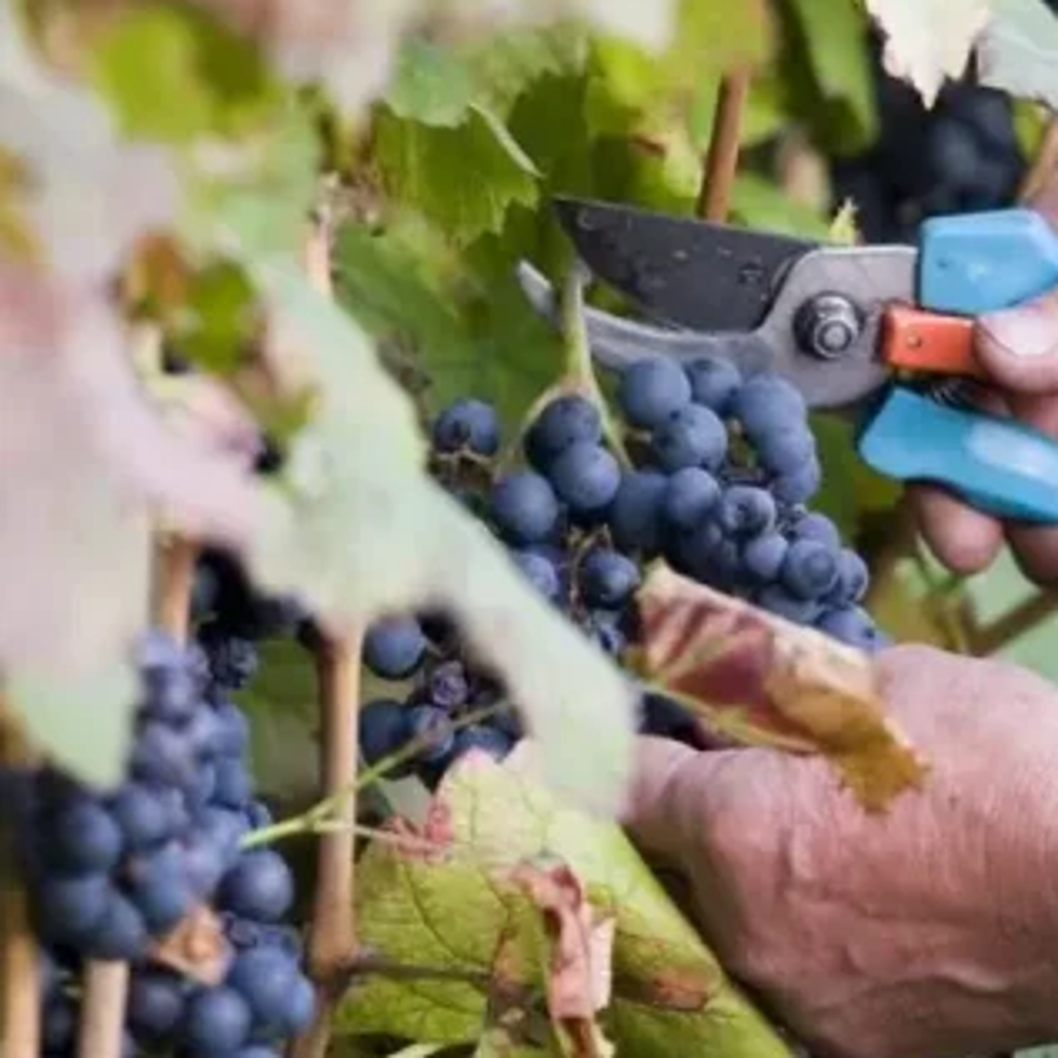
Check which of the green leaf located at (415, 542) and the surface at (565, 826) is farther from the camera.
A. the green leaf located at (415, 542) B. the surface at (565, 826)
B

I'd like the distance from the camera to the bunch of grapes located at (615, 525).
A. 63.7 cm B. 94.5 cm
B

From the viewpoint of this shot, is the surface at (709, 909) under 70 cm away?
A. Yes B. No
B

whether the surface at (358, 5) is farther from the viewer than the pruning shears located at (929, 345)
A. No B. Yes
A

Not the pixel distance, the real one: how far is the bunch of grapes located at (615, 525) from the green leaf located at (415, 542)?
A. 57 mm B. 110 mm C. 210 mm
C

